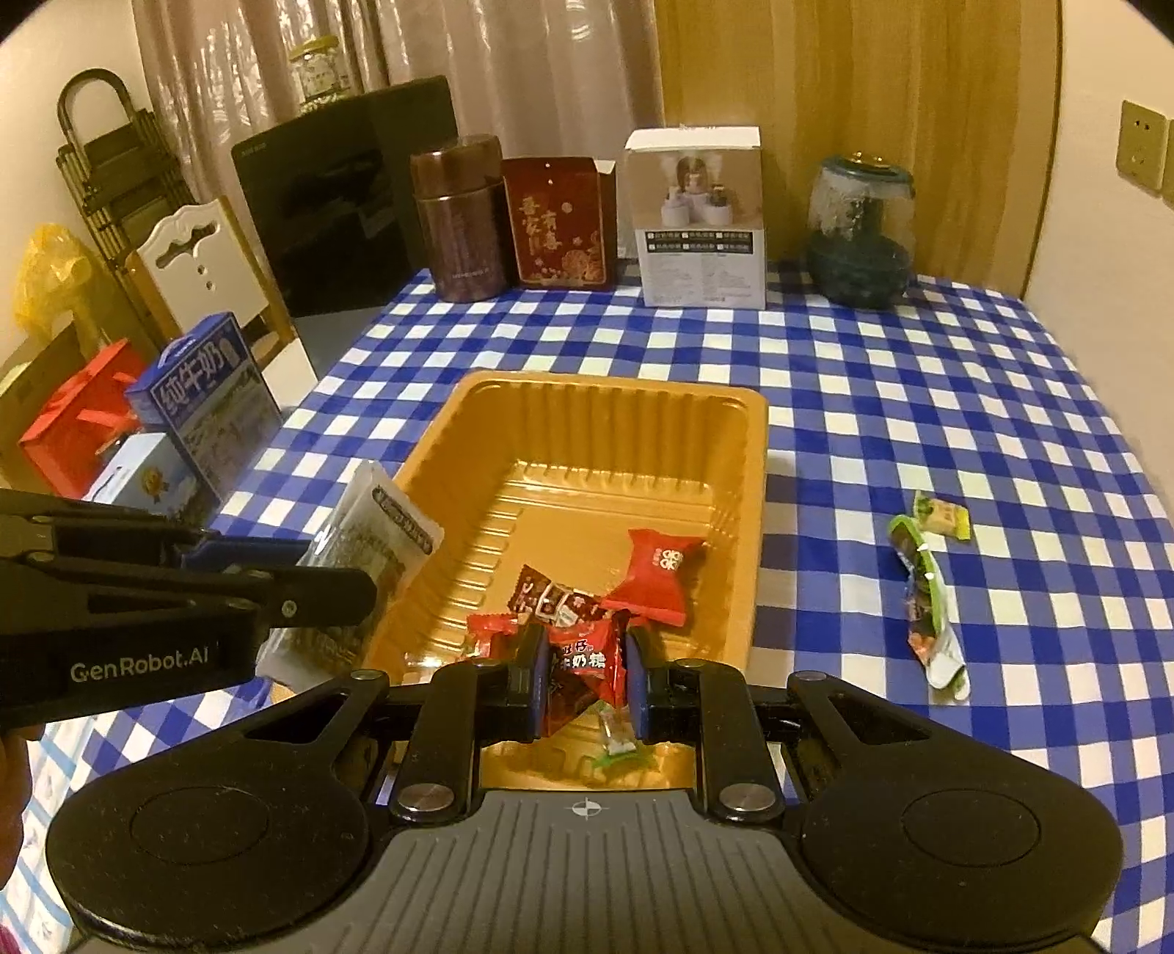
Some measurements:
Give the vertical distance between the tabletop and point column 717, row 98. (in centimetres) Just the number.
21.6

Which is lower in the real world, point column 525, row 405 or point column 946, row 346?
point column 946, row 346

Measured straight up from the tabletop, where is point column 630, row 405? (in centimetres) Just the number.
4.9

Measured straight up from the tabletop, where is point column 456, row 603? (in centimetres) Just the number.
0.0

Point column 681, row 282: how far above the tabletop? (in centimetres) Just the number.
2.6

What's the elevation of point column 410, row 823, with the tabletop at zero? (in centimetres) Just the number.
21.7

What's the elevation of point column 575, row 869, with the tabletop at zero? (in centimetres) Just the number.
21.9

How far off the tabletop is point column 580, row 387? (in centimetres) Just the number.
5.9

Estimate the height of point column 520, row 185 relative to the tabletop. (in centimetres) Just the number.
13.5

